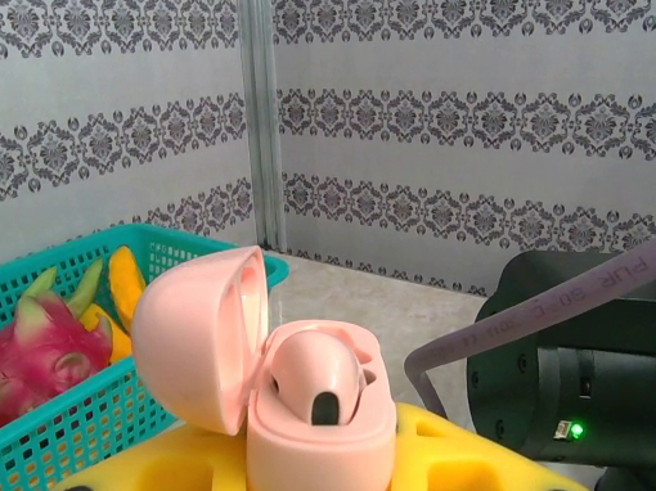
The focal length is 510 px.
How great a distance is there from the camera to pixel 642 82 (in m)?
0.547

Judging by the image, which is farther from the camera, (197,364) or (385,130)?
(385,130)

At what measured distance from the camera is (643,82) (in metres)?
0.547

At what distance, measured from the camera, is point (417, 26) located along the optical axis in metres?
0.649

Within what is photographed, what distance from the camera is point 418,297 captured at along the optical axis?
64.2 cm

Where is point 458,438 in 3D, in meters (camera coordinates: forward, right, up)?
(0.078, 0.020, -0.030)

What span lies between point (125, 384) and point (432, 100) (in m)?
0.514

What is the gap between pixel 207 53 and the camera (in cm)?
70.9

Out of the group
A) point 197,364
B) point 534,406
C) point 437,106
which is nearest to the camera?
point 197,364

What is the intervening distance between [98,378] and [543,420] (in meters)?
0.275

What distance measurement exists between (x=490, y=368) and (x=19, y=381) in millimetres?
343

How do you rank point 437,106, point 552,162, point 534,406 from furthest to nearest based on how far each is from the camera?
1. point 437,106
2. point 552,162
3. point 534,406

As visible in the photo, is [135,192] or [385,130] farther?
[385,130]

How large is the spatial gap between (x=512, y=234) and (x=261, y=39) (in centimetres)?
46.0

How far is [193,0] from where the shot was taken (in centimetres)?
67.1

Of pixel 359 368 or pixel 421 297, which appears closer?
pixel 359 368

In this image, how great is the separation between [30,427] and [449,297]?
0.483m

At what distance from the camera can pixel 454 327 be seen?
0.572 metres

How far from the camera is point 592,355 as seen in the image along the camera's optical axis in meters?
0.156

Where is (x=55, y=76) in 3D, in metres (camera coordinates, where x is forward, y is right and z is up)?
(0.532, -0.291, 0.181)

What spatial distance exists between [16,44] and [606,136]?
639mm

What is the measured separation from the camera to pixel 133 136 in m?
0.628

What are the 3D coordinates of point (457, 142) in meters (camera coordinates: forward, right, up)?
(0.673, 0.170, 0.136)
